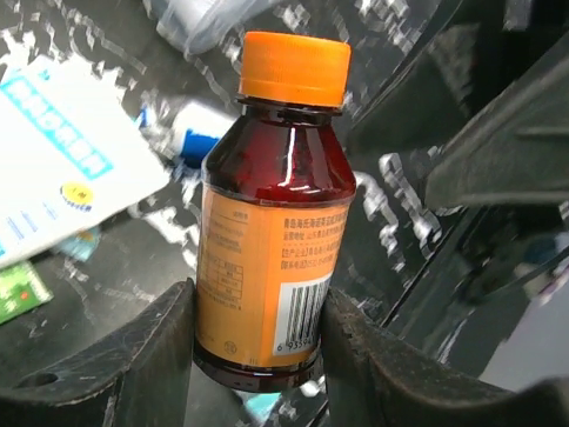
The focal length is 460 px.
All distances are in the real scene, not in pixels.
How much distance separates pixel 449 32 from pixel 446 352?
306mm

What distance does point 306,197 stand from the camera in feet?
0.383

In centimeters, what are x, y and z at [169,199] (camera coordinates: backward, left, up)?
(-30.5, 7.6, 0.9)

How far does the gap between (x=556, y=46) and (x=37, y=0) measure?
0.281 metres

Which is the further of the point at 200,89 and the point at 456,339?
the point at 456,339

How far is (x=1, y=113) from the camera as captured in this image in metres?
0.238

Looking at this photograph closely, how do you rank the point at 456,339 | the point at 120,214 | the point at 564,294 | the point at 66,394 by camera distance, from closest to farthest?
the point at 66,394
the point at 120,214
the point at 456,339
the point at 564,294

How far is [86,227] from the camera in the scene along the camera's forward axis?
0.241 m

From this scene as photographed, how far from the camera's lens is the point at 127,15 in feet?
1.011

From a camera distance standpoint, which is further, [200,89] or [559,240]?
[559,240]

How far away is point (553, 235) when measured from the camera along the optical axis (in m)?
0.454

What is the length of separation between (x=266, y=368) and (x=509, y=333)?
1.378ft

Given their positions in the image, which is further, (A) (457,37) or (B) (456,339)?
(B) (456,339)

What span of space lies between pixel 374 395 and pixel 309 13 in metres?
0.369

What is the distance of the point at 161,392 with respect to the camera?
0.097 meters

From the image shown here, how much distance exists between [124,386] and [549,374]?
54.6 centimetres

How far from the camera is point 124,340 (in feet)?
0.307

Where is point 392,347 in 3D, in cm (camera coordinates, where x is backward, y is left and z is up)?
(-9.3, -2.2, -2.7)

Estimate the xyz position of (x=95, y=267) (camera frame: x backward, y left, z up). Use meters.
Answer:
(-0.274, 0.115, -0.033)

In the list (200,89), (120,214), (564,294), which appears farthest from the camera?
(564,294)

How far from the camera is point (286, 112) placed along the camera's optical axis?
118mm

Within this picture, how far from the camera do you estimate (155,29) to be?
0.317 meters

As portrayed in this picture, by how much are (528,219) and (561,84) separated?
355 mm
